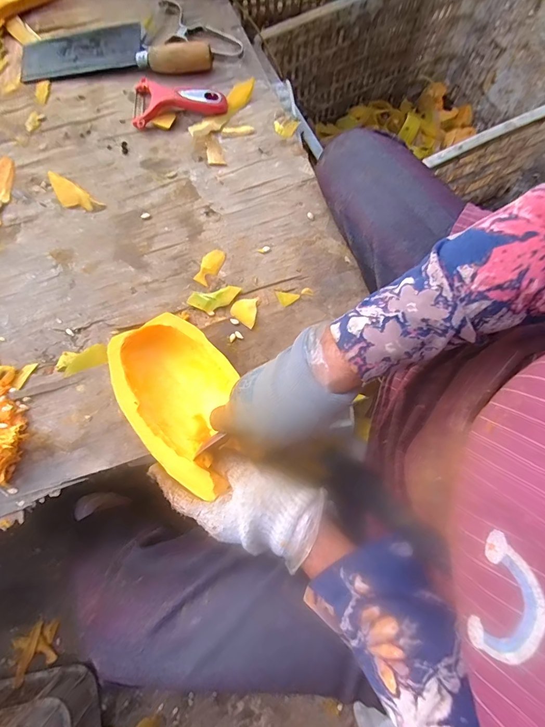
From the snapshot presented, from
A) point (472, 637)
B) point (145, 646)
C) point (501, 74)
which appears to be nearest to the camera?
point (472, 637)

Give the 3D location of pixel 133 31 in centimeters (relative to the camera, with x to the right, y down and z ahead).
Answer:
(-19.5, -46.5, 52.9)

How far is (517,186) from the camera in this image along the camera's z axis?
898 millimetres

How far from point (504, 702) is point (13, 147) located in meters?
0.721

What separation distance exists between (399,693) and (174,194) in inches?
21.60

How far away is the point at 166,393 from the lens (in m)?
0.421

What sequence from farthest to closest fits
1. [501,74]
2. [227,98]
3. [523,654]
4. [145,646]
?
[501,74], [227,98], [145,646], [523,654]

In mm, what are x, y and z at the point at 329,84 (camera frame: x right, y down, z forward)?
(121, -592, 800)

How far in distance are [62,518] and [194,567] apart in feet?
1.738

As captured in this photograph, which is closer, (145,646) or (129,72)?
(145,646)

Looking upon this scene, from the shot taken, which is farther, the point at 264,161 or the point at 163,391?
the point at 264,161

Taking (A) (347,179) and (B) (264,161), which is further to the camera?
(B) (264,161)

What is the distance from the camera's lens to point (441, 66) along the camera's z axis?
34.62 inches

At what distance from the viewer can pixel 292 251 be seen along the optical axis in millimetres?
473

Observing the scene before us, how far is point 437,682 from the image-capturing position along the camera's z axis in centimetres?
25.5

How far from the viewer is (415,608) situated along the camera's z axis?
0.930 ft

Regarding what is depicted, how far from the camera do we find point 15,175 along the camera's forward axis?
49.5 cm

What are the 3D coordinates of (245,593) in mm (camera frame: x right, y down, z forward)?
(-24, 204, 335)

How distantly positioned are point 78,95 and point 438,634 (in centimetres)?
73.0

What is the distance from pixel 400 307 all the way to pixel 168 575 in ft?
1.023

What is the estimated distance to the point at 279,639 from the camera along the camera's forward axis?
12.64 inches

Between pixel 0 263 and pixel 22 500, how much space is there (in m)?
0.290

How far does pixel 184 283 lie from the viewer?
0.466 metres
